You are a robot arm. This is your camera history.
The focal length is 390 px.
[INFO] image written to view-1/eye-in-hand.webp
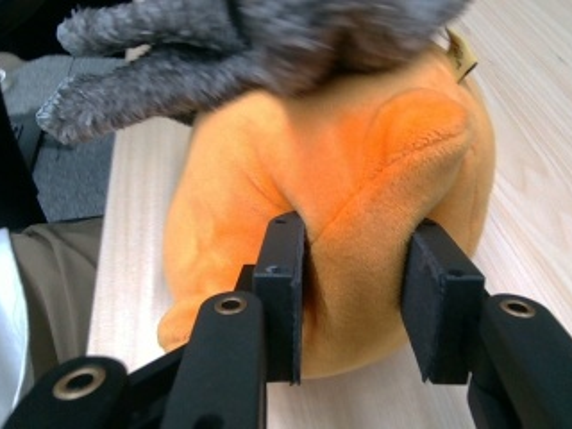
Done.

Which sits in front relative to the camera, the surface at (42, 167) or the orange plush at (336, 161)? orange plush at (336, 161)
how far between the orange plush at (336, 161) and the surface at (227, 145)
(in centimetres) 3.1
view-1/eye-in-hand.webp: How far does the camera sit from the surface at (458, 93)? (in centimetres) 9.3
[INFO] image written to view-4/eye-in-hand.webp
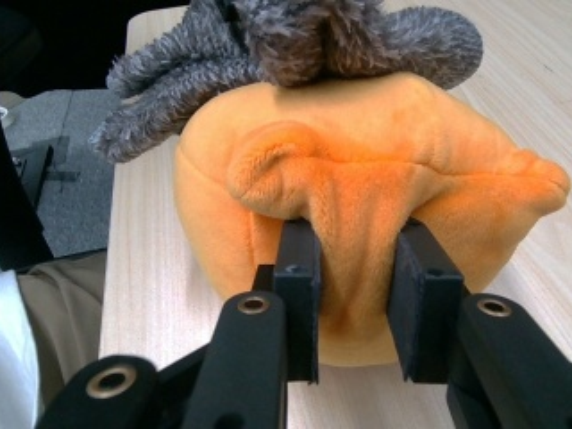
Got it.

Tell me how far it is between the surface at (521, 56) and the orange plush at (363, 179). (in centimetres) 32.5
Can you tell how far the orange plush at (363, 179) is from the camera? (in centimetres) 8.4
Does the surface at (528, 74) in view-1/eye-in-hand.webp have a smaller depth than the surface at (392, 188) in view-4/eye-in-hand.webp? No
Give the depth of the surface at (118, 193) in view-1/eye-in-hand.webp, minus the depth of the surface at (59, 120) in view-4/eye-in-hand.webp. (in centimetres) -121.1
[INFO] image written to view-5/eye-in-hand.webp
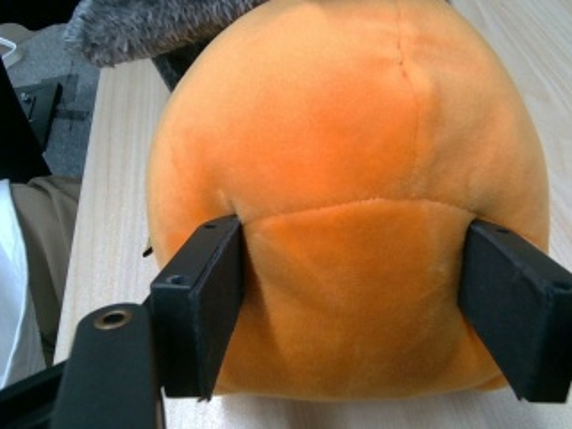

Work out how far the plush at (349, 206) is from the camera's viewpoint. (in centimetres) 8.1
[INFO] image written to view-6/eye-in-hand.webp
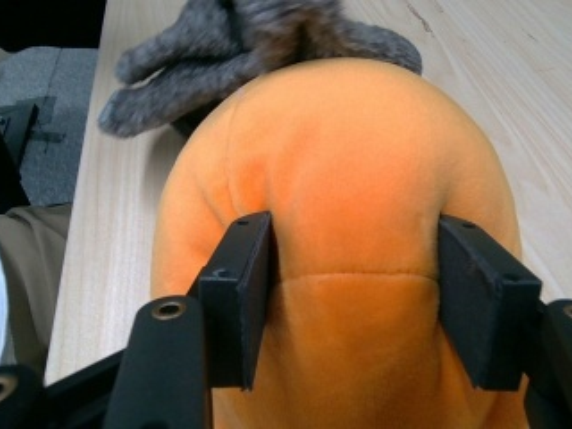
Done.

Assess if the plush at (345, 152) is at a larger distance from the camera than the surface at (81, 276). No
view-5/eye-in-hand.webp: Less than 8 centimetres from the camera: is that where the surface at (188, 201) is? No
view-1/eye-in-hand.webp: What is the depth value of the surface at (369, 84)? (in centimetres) 9.5
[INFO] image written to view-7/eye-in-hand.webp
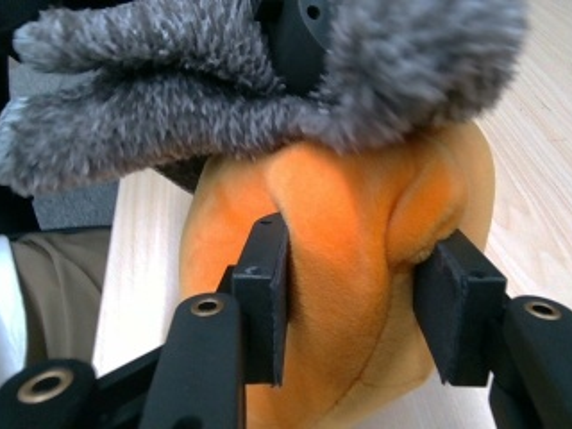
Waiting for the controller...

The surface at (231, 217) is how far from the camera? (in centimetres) 9.9
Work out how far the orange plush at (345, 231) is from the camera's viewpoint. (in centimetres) 8.2
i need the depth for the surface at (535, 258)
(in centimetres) 22.2
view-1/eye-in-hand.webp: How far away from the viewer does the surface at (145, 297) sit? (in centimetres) 18.7
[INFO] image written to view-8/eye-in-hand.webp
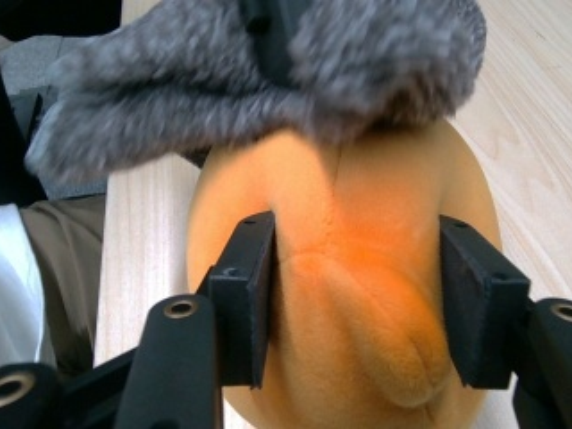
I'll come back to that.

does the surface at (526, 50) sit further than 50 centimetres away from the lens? No
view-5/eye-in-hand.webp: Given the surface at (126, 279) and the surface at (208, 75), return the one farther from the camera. surface at (126, 279)
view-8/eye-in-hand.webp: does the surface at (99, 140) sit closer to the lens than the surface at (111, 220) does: Yes
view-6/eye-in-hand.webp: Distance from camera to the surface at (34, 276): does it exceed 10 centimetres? Yes
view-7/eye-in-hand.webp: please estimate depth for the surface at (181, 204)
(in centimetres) 24.1
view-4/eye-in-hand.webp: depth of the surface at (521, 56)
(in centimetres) 31.9
